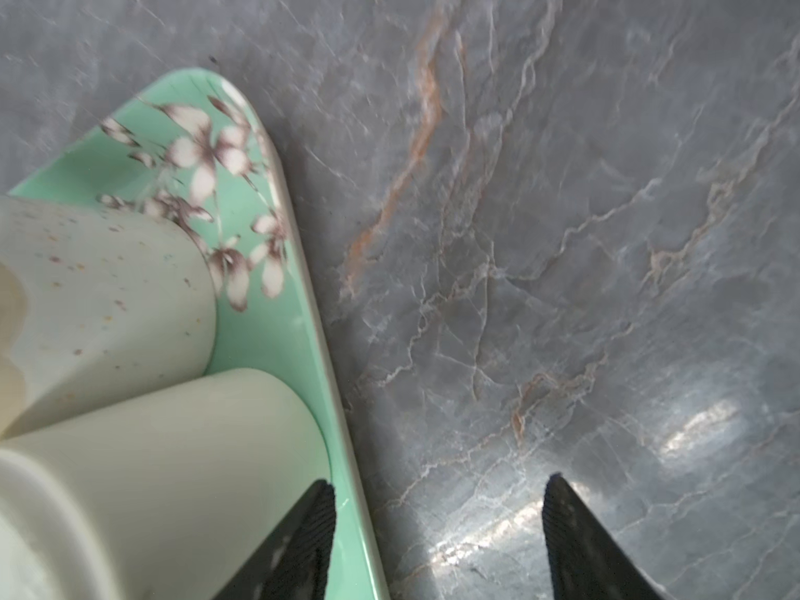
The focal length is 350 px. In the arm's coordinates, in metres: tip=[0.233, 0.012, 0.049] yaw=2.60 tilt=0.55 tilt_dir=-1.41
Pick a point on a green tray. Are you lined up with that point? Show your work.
Green tray: pixel (180, 159)
Going straight down, the gripper lands at: (472, 435)
Error right in the image ≈ -0.146 m
Error up in the image ≈ 0.111 m
Image right, in the arm's axes = (cos(yaw), sin(yaw)) = (cos(2.60), sin(2.60)) = (-0.857, 0.516)
Image up, in the arm's axes = (-sin(yaw), cos(yaw)) = (-0.516, -0.857)
Move = error right × image right + error up × image up = -0.146 × (-0.857, 0.516) + 0.111 × (-0.516, -0.857) = (0.068, -0.170) m
Target = tip + move = (0.233, 0.012) + (0.068, -0.170) = (0.301, -0.158) m
Distance to move = √(0.068² + (-0.170)²) = 0.183 m
Lined up (within 0.02 m)? 0.183 ≥ 0.02, so no
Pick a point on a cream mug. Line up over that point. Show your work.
Cream mug: pixel (73, 312)
Going straight down, the gripper lands at: (472, 435)
Error right in the image ≈ -0.116 m
Error up in the image ≈ 0.046 m
Image right, in the arm's axes = (cos(yaw), sin(yaw)) = (cos(2.60), sin(2.60)) = (-0.857, 0.516)
Image up, in the arm's axes = (-sin(yaw), cos(yaw)) = (-0.516, -0.857)
Move = error right × image right + error up × image up = -0.116 × (-0.857, 0.516) + 0.046 × (-0.516, -0.857) = (0.076, -0.099) m
Target = tip + move = (0.233, 0.012) + (0.076, -0.099) = (0.309, -0.087) m
Distance to move = √(0.076² + (-0.099)²) = 0.125 m
Already lined up (within 0.02 m)? 0.125 ≥ 0.02, so no
